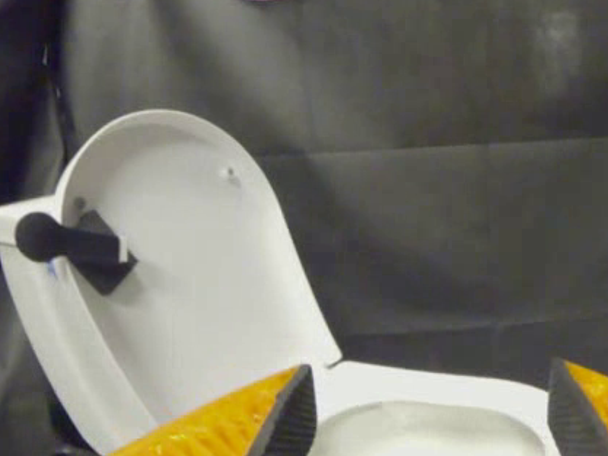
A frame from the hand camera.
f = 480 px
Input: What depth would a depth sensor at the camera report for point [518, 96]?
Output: approx. 68.5 centimetres
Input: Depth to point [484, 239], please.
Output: approx. 75.6 centimetres
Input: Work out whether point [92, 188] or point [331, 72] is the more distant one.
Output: point [331, 72]
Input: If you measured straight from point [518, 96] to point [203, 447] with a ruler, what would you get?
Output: approx. 75.0 centimetres
